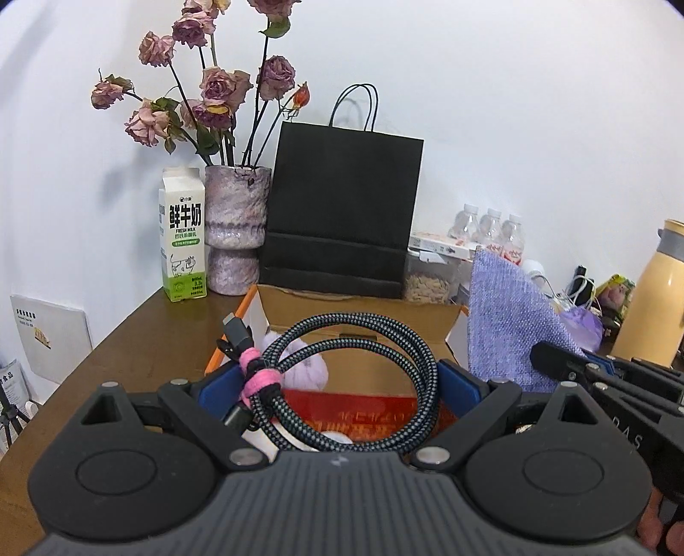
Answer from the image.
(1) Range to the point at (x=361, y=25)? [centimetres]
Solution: Approx. 50.5 cm.
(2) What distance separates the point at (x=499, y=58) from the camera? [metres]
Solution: Approx. 0.529 m.
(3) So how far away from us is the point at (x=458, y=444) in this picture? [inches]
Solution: Approx. 2.5 in.
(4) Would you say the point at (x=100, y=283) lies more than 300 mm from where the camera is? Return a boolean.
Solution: True
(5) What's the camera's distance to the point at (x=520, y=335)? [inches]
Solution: Approx. 7.4 in.
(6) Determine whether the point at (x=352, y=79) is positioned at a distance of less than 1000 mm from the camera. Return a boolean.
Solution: True
